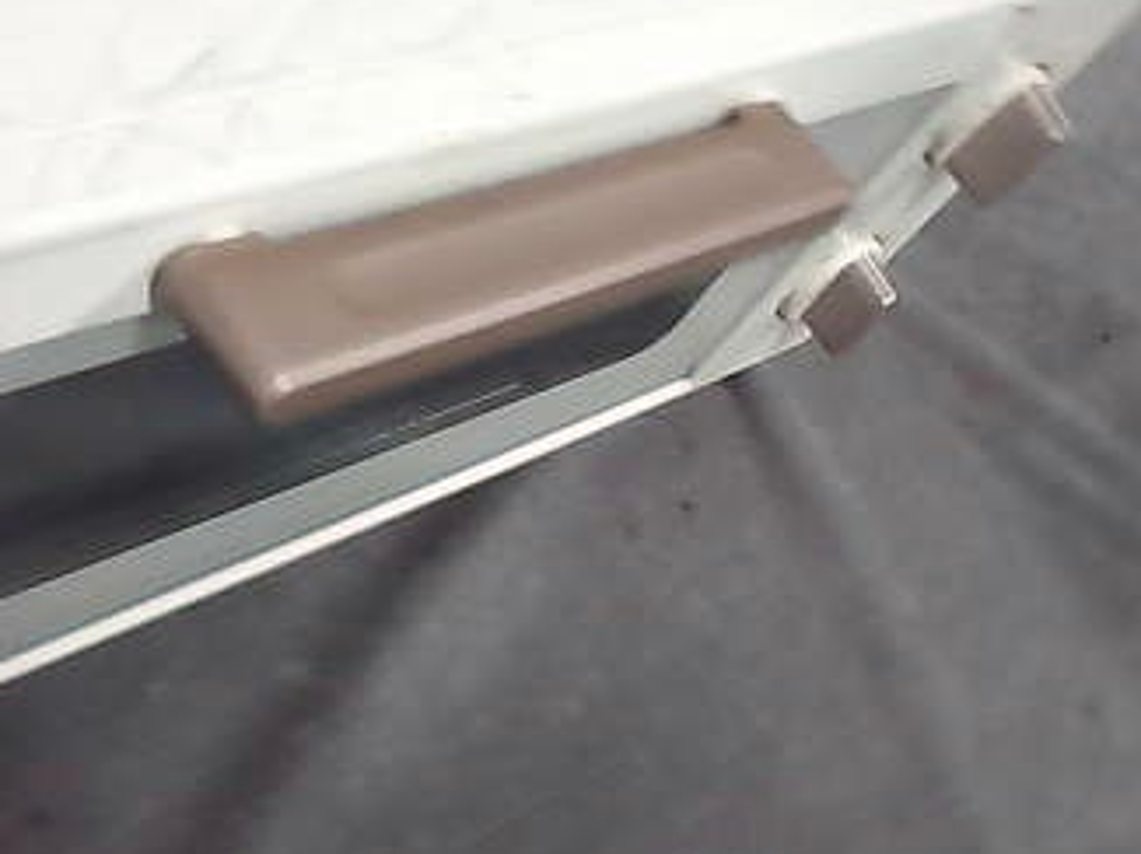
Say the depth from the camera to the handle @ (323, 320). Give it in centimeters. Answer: 23.2 centimeters.
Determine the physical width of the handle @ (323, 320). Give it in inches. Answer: 1.0 inches.
